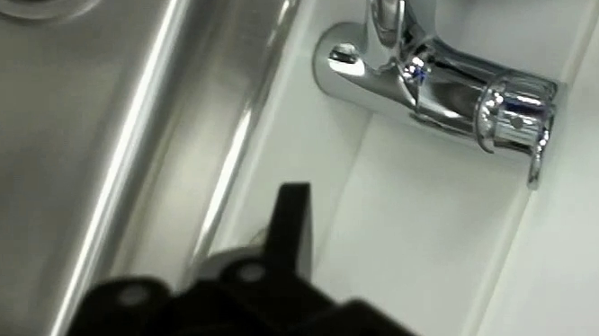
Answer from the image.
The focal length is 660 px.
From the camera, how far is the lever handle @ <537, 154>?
I'd say 36.1 centimeters.
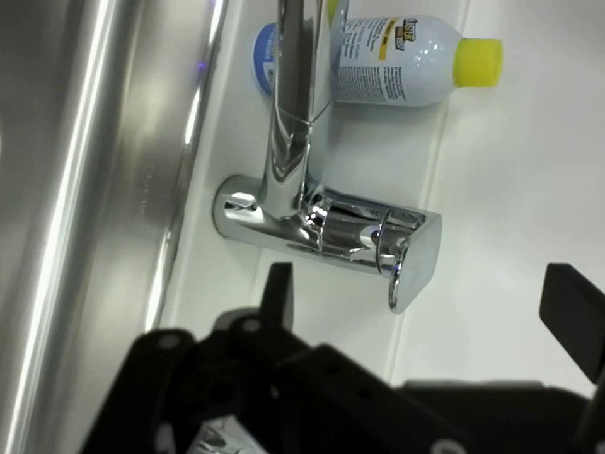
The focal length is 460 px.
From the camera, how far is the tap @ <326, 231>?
I'd say 34.4 centimeters.
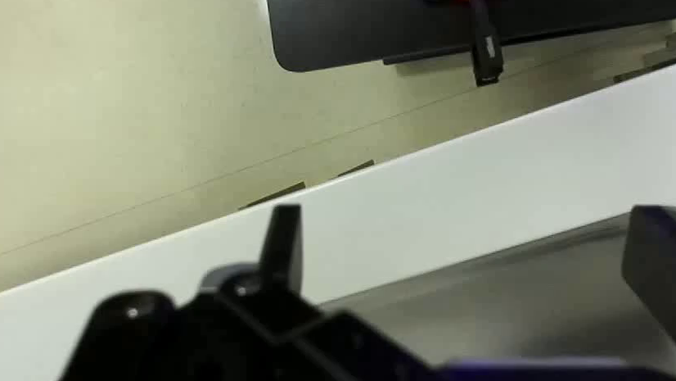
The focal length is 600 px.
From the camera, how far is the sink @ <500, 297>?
I'd say 52.1 centimeters.
